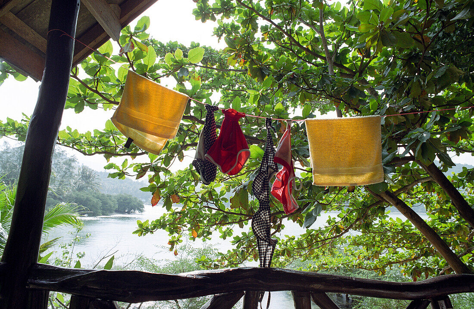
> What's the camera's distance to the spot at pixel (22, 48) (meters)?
1.984 m
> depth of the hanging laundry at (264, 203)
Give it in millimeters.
1727 mm
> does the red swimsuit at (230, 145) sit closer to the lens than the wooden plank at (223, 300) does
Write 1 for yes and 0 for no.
0
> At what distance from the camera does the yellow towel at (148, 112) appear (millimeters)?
1867 mm
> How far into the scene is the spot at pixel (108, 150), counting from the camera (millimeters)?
2746 mm
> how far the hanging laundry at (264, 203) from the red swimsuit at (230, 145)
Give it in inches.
16.2 in
